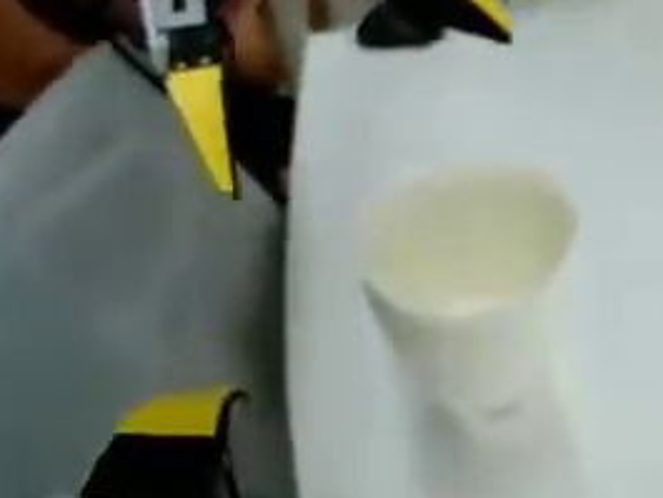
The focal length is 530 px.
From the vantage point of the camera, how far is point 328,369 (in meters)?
0.285

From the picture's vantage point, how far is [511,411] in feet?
0.775

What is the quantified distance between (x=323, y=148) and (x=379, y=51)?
6.79 inches

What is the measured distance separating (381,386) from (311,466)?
0.056 metres

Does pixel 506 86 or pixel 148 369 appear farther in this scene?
pixel 506 86

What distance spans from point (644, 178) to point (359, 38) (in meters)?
0.348

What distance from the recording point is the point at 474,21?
0.742ft

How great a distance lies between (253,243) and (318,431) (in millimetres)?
144

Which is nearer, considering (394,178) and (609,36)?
(394,178)

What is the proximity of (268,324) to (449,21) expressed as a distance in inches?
8.16

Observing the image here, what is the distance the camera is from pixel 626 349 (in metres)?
0.237

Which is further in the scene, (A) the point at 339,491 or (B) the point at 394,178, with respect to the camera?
(B) the point at 394,178

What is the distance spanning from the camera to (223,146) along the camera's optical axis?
19.0 cm

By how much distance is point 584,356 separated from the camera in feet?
0.797

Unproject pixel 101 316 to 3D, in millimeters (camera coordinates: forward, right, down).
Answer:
(247, -118, 36)

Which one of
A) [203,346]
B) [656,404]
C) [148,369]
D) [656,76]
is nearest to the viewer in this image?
[656,404]

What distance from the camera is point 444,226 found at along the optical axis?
19.2 centimetres

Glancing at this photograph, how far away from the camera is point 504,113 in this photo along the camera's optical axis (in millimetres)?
402

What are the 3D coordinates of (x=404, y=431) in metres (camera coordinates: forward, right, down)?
(0.247, 0.029, 0.088)

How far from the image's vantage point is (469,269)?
0.606ft

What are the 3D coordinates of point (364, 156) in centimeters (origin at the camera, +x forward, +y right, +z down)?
(40.7, 2.5, -7.1)

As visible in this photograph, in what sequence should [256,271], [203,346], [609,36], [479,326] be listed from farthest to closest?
[609,36]
[256,271]
[203,346]
[479,326]

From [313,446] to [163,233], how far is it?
0.141 m
